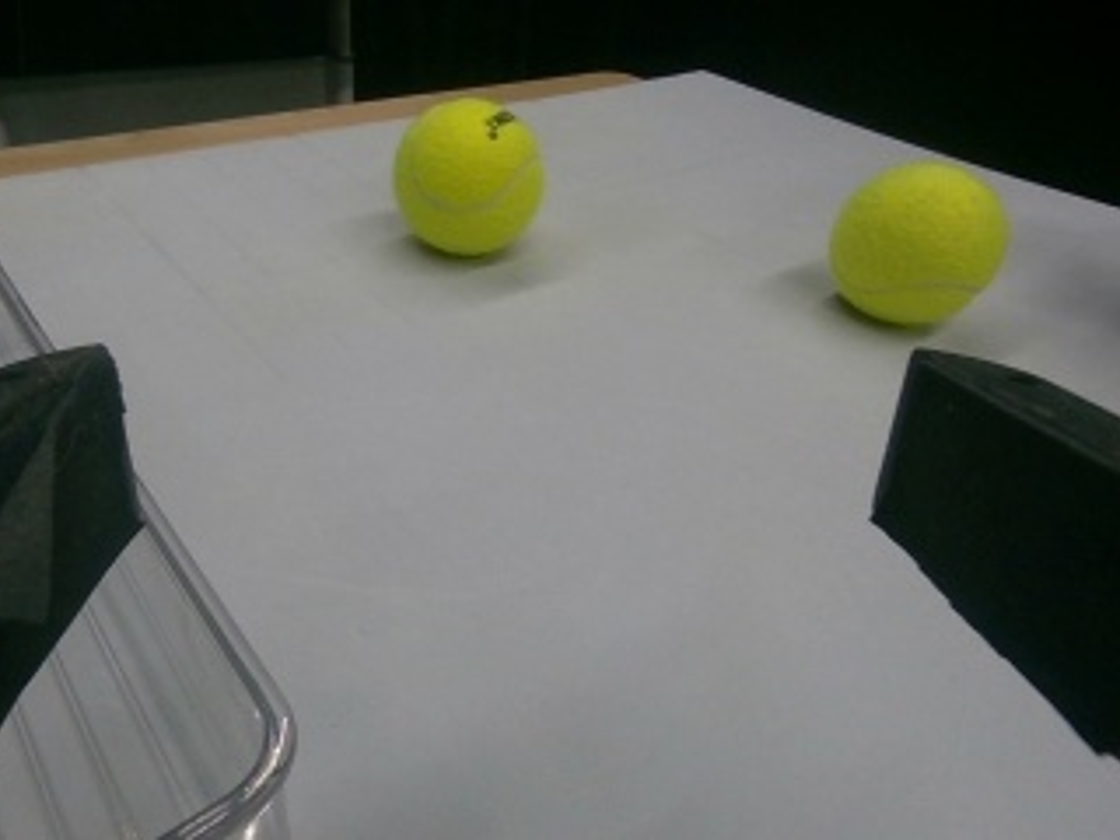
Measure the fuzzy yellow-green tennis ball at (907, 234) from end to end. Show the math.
Physical size ≈ 6.2 cm
Endpoints: (861, 188), (970, 297)
Size in the image = √((970 - 861)² + (297 - 188)²) = 154 px
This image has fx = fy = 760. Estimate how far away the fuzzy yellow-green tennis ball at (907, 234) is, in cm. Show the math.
Distance = focal length · physical size / size in the image = 760 · 6.2 / 154 = 30.6 cm
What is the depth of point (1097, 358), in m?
0.33
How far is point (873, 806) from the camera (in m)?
0.16
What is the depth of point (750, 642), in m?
0.20
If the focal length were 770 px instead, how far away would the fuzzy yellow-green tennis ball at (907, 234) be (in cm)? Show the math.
Distance = focal length · physical size / size in the image = 770 · 6.2 / 154 = 31.0 cm
